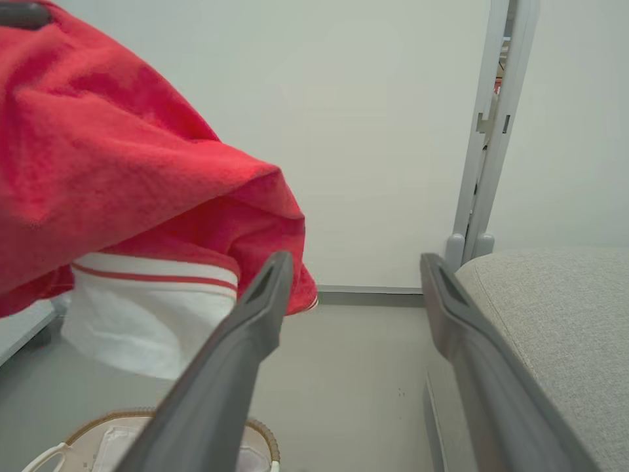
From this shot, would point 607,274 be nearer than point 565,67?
Yes

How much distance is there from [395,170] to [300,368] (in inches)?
18.66

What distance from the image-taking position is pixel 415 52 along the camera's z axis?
57.7 centimetres

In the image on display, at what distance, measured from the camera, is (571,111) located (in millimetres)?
579

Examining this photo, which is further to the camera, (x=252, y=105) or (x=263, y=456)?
(x=252, y=105)

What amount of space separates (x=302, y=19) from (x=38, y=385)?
915mm

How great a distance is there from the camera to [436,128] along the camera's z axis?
632 millimetres

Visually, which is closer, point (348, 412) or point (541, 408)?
point (541, 408)

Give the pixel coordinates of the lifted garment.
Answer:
(56, 151)

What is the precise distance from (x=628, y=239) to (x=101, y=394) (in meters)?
1.207

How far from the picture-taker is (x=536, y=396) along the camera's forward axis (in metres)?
0.057

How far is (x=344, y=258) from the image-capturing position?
792 millimetres

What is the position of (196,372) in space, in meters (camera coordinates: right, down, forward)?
(-0.025, 0.029, 0.070)

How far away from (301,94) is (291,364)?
0.567m

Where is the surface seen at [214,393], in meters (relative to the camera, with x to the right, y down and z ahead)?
(-0.020, 0.031, 0.066)

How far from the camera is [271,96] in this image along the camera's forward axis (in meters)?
0.645

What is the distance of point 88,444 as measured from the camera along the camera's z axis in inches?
17.97

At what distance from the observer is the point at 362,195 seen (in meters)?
0.714
